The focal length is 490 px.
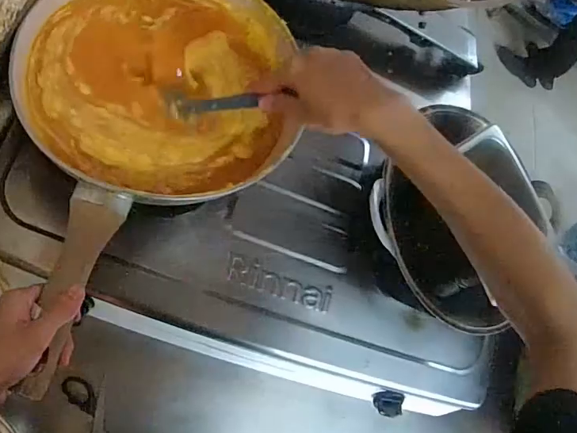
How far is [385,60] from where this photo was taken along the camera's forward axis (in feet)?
2.940

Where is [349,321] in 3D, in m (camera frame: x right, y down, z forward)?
(0.077, 0.123, 0.575)

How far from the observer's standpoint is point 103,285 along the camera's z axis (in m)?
0.506

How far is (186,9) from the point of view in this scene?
534 millimetres

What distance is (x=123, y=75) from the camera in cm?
47.4

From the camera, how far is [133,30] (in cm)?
50.2

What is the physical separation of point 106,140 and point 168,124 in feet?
0.212

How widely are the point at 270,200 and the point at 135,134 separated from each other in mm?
179

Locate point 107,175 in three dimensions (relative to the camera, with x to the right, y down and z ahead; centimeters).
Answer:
(-17.0, -3.9, 44.0)

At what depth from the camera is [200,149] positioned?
476 mm

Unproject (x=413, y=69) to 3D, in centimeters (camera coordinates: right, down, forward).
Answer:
(25.7, -27.7, 91.2)

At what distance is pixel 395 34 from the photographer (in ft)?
2.918

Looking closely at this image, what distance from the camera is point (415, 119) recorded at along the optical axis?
1.143 feet

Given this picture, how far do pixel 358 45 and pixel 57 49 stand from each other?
591mm

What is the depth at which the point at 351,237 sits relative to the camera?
1.948 feet
